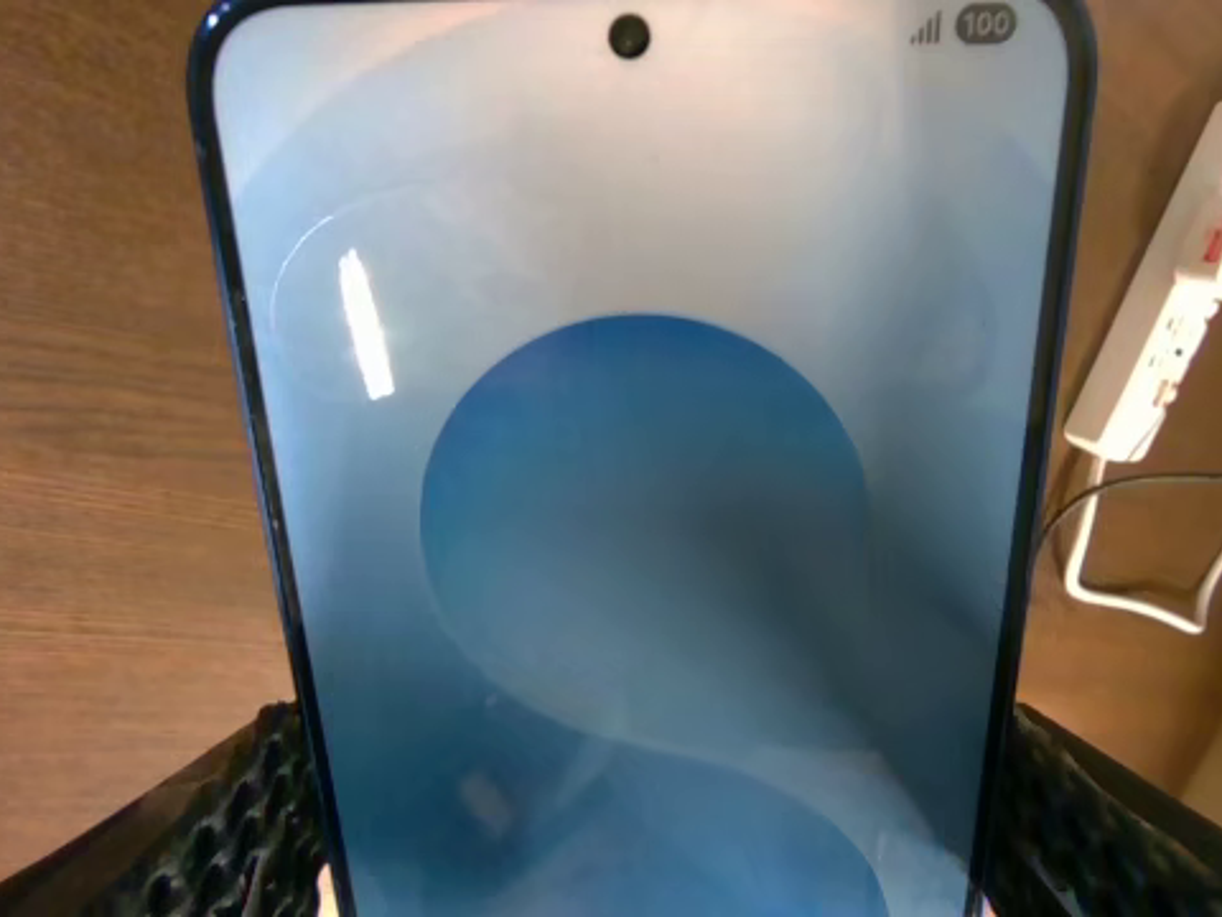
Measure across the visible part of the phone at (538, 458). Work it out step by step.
Physical span ≈ 7.3 cm
Endpoints: (258, 458), (1042, 458)
Span in the image = 1042 - 258 = 784 px
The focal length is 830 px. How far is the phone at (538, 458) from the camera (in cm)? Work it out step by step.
Distance from the camera = focal length · physical span / span in the image = 830 · 7.3 / 784 = 7.7 cm
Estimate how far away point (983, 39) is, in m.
0.07
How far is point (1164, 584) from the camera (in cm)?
63.0
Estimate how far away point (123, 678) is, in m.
0.28
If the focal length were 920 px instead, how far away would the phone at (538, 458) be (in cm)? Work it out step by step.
Distance from the camera = focal length · physical span / span in the image = 920 · 7.3 / 784 = 8.6 cm
